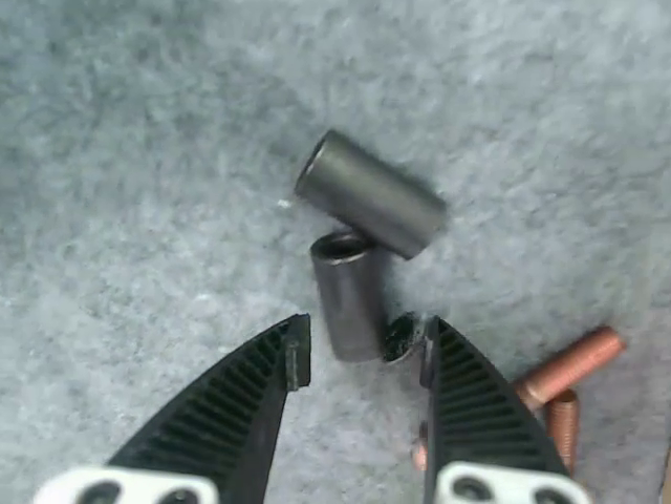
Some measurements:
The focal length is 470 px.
Please determine whether point (304,30) is closer to the camera than point (310,233). Answer yes or no.
Answer: yes
Compute the norm of the vector from point (304,30) to point (613,288).
Answer: 4.3 inches
What is the distance between the camera and point (613,288)?
Answer: 5.4 inches
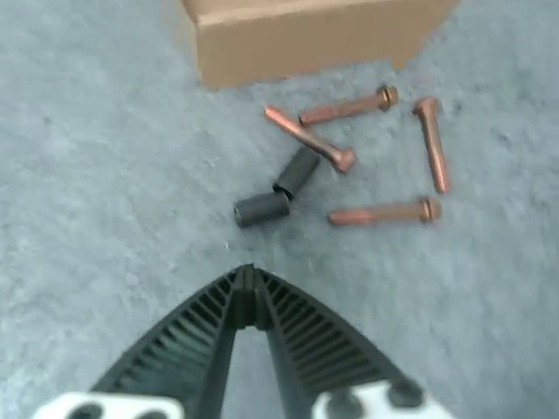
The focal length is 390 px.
Please determine whether point (127,333) is closer to the camera than point (540,291). Answer yes or no.
Answer: yes
Compute the norm of the vector from point (540,291) to point (38,215).
Answer: 12.9 inches
What is the distance between the camera and point (431,135)?
Answer: 11.3 inches
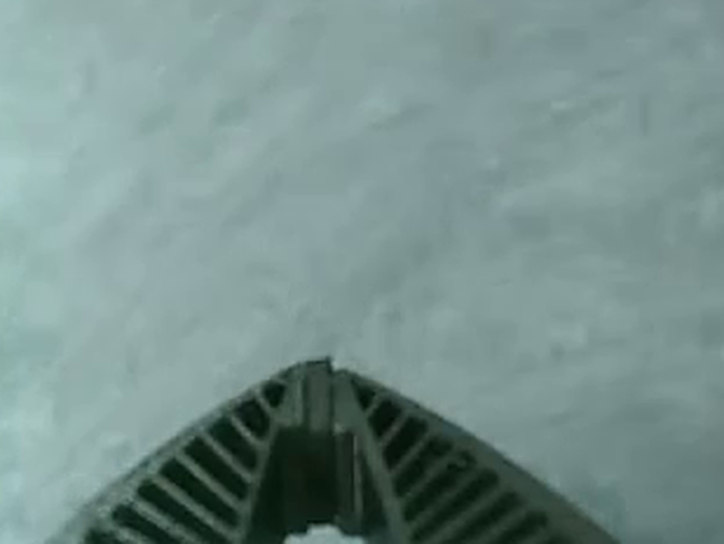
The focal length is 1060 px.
Compute the norm of the vector from point (240,493) to point (638,517).
Answer: 5.2 inches
What is the distance between the camera and point (544,111)?
Answer: 10.9 inches
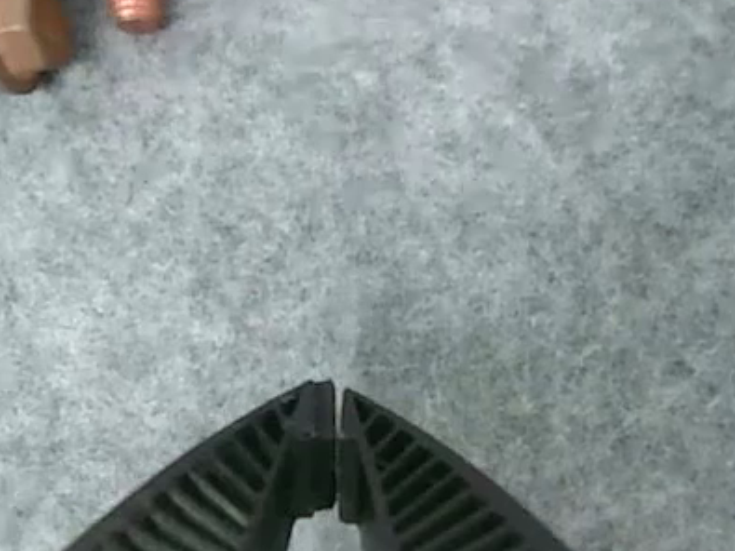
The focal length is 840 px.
Compute the norm of the vector from point (440,129) to point (86,337).
Answer: 2.8 inches
What is the distance between the camera and point (142,254)?
Answer: 5.8 inches
